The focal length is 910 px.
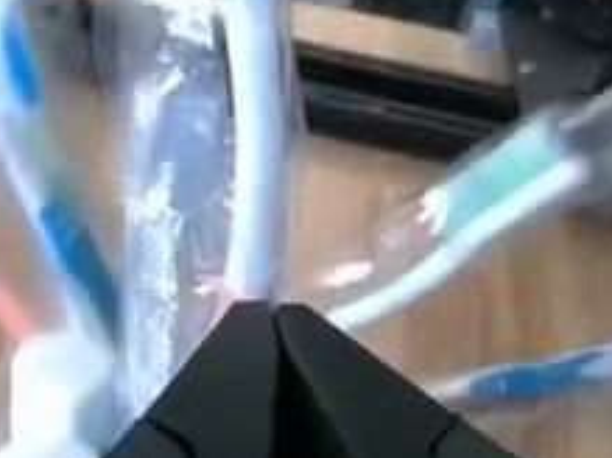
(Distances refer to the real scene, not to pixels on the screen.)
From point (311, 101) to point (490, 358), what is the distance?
190 mm

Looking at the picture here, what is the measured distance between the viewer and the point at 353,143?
0.501m

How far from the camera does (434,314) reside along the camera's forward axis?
0.397m

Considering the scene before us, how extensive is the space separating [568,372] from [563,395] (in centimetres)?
1.2

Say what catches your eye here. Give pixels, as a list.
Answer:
- wrapped toothbrush [185,1]

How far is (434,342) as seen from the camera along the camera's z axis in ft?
1.251

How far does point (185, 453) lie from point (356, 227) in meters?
0.368

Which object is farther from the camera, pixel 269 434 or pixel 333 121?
pixel 333 121

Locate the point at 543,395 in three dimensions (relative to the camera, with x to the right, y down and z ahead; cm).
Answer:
(9.1, 6.4, 36.9)

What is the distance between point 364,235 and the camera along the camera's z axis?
1.419 ft

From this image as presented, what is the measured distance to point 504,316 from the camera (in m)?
0.405

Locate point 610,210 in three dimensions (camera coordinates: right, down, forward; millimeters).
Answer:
(156, -10, 496)

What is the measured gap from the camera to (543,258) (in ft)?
1.473

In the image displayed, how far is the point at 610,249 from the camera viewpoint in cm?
46.5

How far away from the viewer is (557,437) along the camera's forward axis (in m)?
0.352
